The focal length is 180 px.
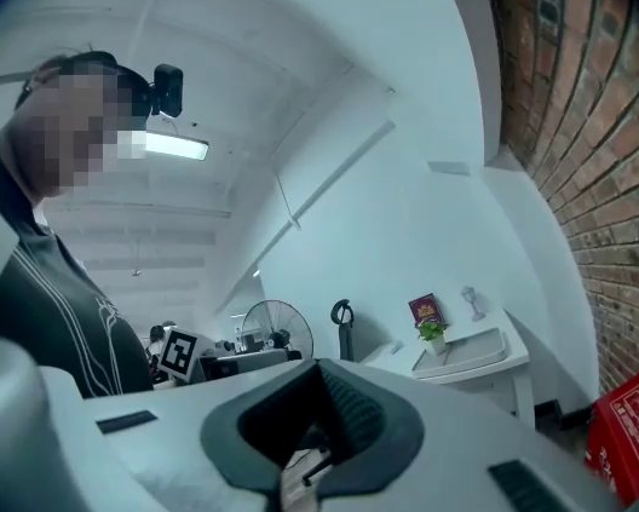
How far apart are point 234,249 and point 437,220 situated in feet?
9.622

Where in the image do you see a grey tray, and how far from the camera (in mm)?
(473, 351), 445 mm

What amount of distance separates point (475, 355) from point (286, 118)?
260.5cm

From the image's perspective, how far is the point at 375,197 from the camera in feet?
4.071

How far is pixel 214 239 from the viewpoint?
370.4 centimetres

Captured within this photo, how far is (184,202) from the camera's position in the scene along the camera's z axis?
2.495m

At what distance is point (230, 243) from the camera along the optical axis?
3.065 metres

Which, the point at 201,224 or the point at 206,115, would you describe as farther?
the point at 201,224

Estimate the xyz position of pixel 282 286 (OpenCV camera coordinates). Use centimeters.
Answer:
(-41.7, 34.1, 202.1)

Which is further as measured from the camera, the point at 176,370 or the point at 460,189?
the point at 460,189

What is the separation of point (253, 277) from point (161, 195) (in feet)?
6.419

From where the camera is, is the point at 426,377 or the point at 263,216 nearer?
the point at 426,377

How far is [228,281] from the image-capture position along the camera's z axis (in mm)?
3166

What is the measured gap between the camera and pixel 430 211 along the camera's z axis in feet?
3.210

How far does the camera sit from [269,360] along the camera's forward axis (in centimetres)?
25.7

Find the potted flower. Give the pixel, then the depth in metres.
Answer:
[431,332], 0.571 metres

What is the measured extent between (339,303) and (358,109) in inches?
59.81

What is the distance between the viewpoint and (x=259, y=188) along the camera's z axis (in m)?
2.346

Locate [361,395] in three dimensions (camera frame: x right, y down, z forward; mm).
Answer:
(19, 65, 71)
